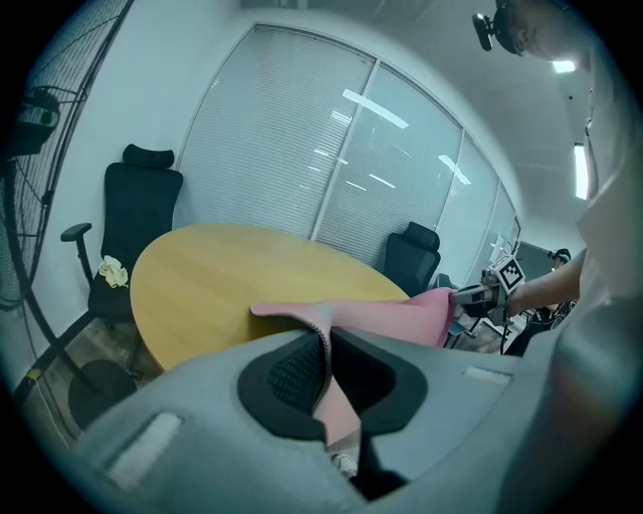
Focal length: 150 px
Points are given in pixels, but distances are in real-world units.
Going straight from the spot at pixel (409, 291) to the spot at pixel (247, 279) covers 1267mm.
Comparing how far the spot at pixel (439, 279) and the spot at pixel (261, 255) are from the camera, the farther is the spot at pixel (439, 279).
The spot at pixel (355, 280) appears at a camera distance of 595mm.
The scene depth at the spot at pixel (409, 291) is 1174mm.
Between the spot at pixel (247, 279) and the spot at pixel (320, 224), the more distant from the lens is the spot at pixel (320, 224).
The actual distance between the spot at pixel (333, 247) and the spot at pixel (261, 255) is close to 701mm.
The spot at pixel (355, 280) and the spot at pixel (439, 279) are 1277mm apart.
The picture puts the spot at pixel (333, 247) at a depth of 1144mm.
